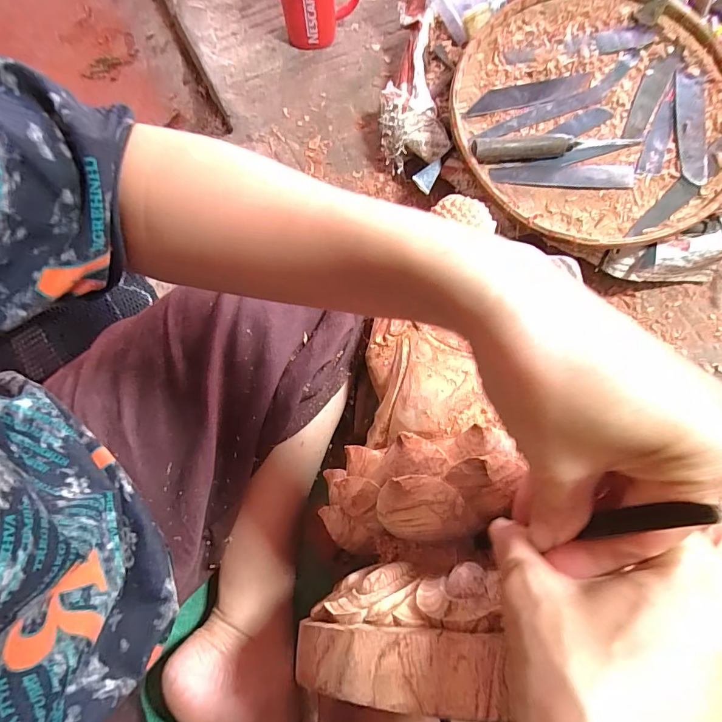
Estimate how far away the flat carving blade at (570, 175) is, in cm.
41.7
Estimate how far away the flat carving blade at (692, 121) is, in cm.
41.9
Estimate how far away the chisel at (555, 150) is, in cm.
41.5
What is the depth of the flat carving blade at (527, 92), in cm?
43.5
